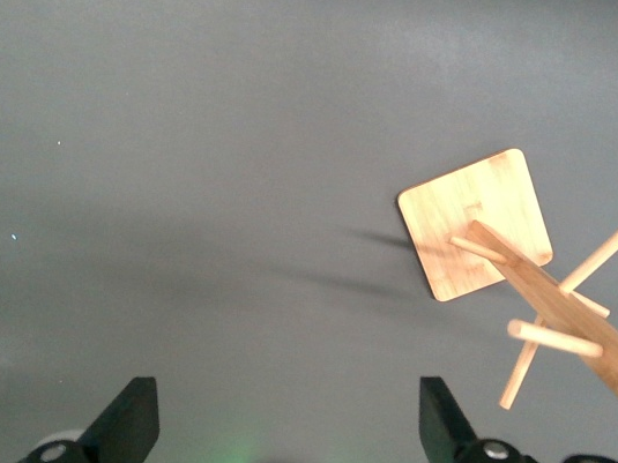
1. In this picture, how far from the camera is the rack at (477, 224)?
54.1 centimeters
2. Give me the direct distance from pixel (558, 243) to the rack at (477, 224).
12.4 centimeters
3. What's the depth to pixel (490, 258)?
42.8 centimeters
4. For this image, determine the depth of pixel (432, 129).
54.4 centimeters
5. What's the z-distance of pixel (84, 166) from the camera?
57.5 centimeters
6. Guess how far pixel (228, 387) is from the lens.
64.8 centimeters
